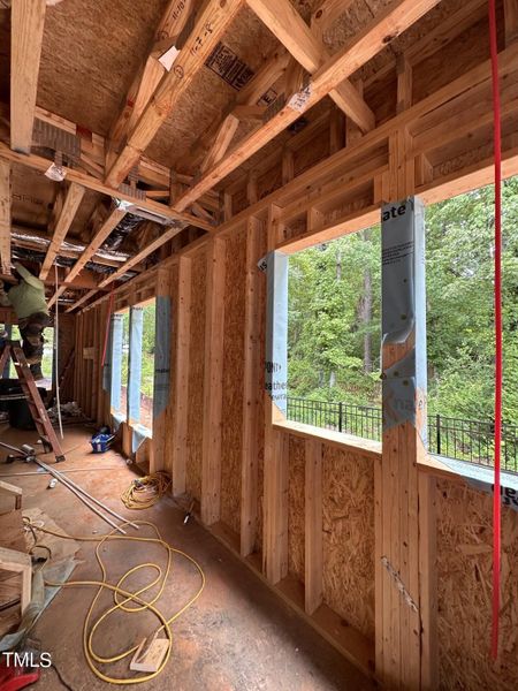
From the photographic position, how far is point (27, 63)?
1.19 m

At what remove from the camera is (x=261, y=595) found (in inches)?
77.0

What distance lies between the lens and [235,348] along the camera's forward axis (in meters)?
2.60

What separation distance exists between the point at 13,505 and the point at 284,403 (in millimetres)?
2428

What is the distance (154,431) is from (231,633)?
7.81 ft

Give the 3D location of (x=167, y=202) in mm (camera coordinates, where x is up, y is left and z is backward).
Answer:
(1311, 837, -2545)

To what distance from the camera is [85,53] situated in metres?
1.52

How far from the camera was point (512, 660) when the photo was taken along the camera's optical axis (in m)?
1.14

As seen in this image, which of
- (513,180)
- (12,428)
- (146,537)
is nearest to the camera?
(146,537)

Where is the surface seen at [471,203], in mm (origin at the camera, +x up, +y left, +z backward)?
(4462, -6666, -8734)

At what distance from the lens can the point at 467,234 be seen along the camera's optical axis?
8773 mm

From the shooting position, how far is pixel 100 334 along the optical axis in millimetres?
6461

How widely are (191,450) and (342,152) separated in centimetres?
306

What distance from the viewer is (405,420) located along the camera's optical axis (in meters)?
1.36

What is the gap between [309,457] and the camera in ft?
6.08

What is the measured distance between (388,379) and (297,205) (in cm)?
137

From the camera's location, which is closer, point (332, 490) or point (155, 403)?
point (332, 490)

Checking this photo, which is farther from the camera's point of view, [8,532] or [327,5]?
[8,532]

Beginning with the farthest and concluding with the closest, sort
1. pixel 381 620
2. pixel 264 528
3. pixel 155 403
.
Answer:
pixel 155 403
pixel 264 528
pixel 381 620

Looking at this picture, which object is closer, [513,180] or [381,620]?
[381,620]

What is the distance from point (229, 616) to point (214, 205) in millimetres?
3311

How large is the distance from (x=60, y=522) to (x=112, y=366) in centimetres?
360

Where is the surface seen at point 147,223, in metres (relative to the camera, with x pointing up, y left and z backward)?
(1.50, 1.37, -3.44)
